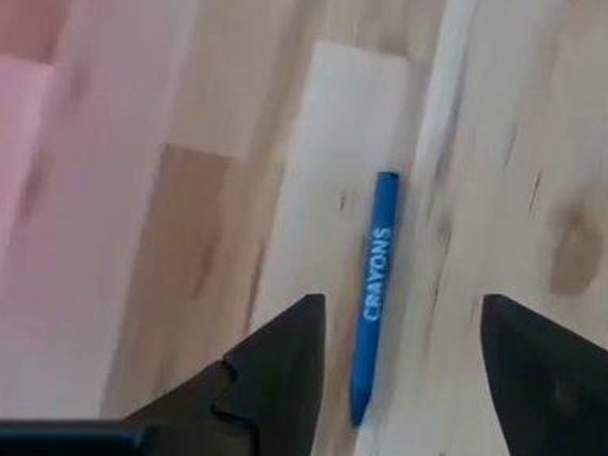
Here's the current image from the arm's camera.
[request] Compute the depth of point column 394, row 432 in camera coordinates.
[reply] 0.179 metres
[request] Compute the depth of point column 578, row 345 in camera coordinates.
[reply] 0.077 metres
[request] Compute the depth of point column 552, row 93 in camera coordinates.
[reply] 0.184 metres
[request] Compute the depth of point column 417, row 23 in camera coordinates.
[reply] 0.189 metres
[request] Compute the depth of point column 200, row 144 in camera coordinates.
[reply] 0.191 metres
